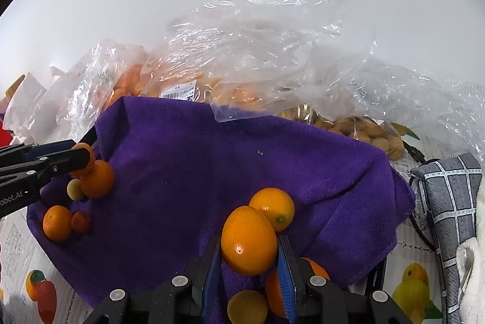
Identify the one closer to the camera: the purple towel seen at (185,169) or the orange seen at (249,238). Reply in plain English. Measured from the camera, the closer of the purple towel seen at (185,169) and the orange seen at (249,238) is the orange.
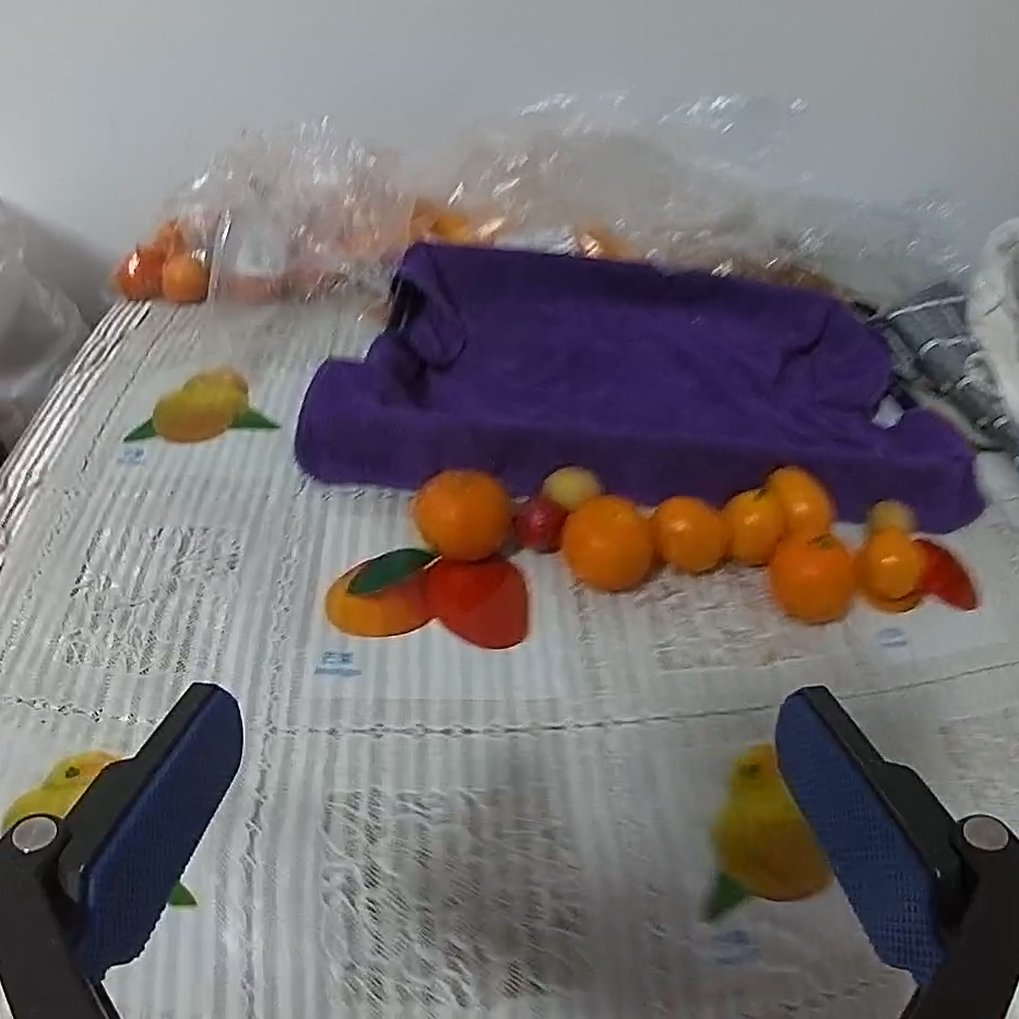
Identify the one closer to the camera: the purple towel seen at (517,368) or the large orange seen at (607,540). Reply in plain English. Measured from the camera, the closer of the purple towel seen at (517,368) and the large orange seen at (607,540) is the large orange.
